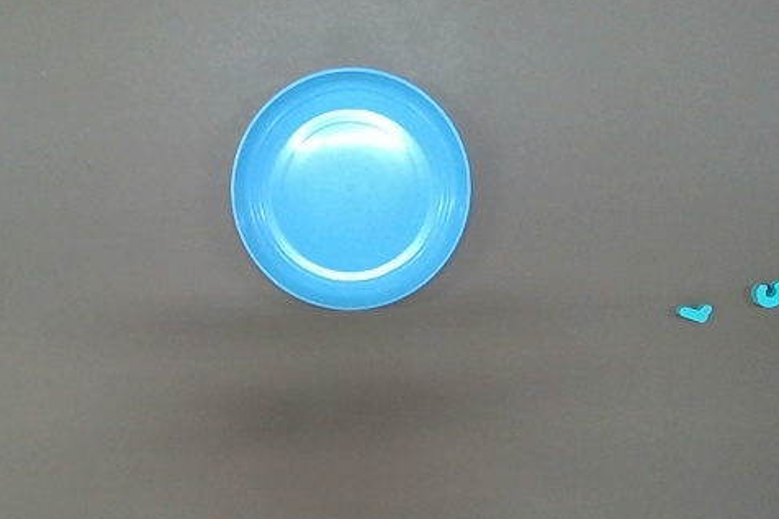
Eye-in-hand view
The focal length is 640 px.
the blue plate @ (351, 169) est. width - 19.6 cm
